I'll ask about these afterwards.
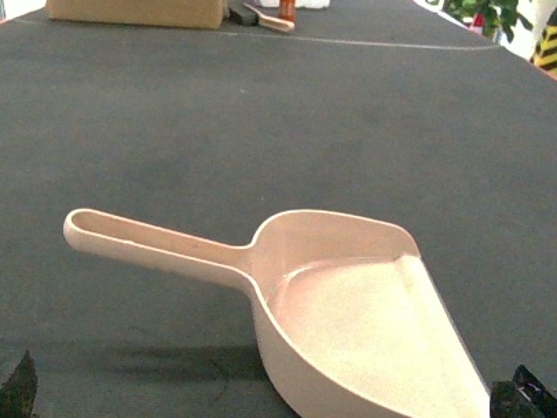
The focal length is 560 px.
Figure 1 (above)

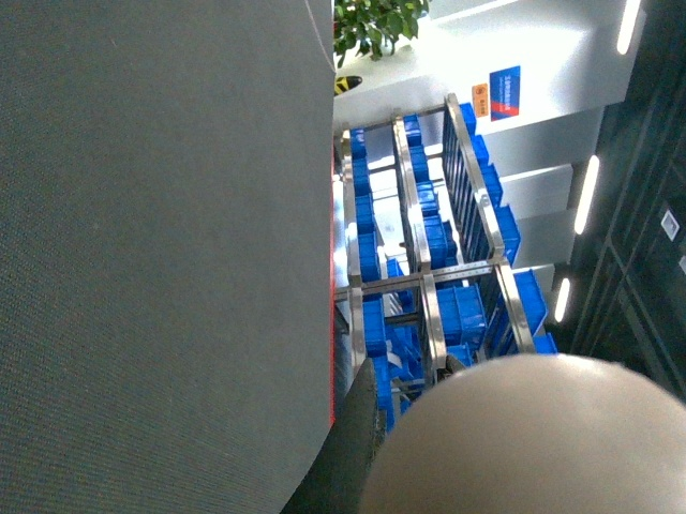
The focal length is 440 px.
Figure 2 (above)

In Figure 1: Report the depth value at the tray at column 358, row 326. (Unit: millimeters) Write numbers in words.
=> four hundred twenty-seven millimetres
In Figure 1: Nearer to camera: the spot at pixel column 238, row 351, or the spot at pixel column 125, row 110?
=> the spot at pixel column 238, row 351
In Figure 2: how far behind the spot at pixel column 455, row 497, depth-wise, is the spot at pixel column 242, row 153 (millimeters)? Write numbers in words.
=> four hundred forty-one millimetres
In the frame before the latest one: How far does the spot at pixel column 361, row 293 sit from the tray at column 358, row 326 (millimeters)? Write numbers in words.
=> forty-two millimetres
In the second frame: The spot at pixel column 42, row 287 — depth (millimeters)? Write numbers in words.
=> two hundred twenty-two millimetres
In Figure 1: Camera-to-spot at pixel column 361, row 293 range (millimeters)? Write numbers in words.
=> four hundred sixty-three millimetres
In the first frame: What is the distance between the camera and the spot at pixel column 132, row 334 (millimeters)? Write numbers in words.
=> four hundred five millimetres
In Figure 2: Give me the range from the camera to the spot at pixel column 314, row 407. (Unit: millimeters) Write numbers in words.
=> five hundred eighty-three millimetres
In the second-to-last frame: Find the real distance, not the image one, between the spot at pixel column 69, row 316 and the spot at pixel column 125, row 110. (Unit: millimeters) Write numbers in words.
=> five hundred eight millimetres
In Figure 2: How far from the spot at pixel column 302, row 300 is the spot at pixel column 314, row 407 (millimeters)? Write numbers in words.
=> one hundred forty-eight millimetres
